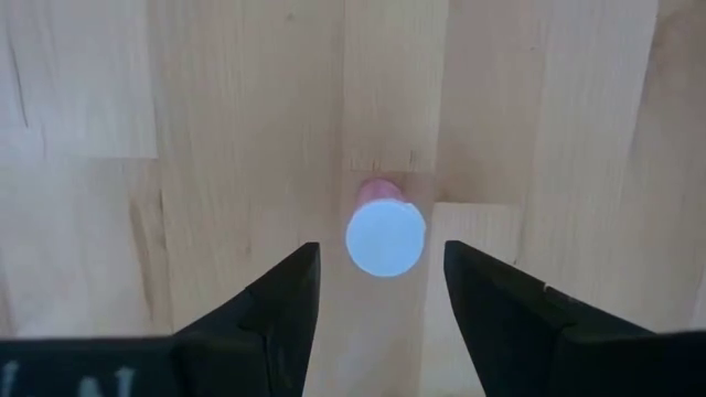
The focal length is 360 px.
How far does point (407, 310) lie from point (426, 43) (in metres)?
0.138

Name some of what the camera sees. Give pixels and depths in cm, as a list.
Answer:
- bottle cap [385, 238]: 12.2 cm

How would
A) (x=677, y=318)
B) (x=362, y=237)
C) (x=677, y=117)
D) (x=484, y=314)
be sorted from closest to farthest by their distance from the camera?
(x=484, y=314) → (x=362, y=237) → (x=677, y=117) → (x=677, y=318)

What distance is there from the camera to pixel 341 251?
0.191 metres

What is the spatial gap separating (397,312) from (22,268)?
21.4 cm

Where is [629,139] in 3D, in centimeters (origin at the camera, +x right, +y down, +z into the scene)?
(13.5, -2.8, 17.2)

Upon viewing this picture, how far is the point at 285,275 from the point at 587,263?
17.6cm

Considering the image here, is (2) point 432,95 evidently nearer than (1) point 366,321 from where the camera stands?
Yes

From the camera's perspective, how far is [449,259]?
0.106 metres

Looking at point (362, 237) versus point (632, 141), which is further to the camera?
point (632, 141)

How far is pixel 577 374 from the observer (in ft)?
0.179

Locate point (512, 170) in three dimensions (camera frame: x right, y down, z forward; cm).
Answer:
(8.0, -1.3, 17.8)

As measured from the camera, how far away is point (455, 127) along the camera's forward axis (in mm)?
175

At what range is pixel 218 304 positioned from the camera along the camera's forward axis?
0.201 m

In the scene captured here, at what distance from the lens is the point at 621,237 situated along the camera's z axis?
0.183 metres

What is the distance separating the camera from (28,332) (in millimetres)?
211

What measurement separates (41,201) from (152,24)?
0.114 meters

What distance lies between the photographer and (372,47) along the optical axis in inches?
6.62
